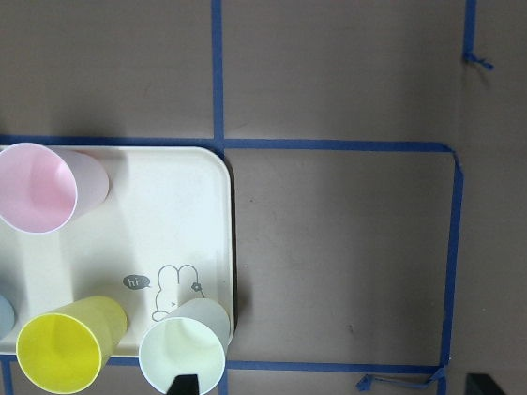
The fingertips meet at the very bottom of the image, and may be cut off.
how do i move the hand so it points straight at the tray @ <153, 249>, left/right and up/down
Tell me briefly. 16.9cm to the left and 0.2cm up.
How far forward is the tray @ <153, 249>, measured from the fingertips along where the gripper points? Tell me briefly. Approximately 29.1cm.
